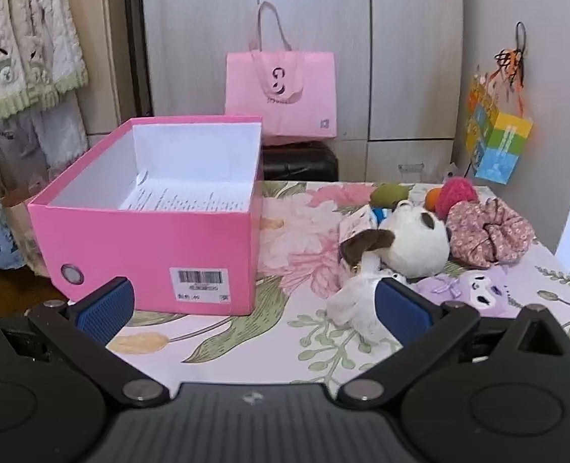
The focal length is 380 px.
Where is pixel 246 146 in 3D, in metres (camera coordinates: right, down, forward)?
(-0.054, -0.122, 0.530)

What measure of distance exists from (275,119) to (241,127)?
0.515 meters

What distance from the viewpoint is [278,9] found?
96.8cm

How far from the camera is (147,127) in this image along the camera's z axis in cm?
51.5

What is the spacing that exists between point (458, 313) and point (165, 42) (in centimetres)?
113.9

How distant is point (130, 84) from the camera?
122.0 cm

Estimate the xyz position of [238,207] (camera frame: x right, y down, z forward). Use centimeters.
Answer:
(-6.3, -3.3, 50.4)

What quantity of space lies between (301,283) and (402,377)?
0.312 m

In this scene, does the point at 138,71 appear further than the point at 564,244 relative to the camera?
Yes

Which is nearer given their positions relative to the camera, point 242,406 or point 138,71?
point 242,406

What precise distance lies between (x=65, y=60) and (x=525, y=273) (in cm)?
124.1

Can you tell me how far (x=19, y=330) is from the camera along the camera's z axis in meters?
0.076

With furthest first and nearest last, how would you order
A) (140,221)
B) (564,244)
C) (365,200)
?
1. (564,244)
2. (365,200)
3. (140,221)

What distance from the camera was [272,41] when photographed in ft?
3.338

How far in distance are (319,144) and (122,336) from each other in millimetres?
901

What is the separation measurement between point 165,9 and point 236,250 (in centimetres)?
97.3

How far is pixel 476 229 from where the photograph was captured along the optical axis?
38.8 centimetres

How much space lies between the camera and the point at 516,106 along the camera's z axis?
79.7 centimetres

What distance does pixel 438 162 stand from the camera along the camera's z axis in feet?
4.228

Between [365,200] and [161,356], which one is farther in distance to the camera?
[365,200]

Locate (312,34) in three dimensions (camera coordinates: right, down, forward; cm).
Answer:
(9.4, -58.6, 101.6)

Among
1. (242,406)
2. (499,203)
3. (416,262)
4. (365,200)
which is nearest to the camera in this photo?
(242,406)

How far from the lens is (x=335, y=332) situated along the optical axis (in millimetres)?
322
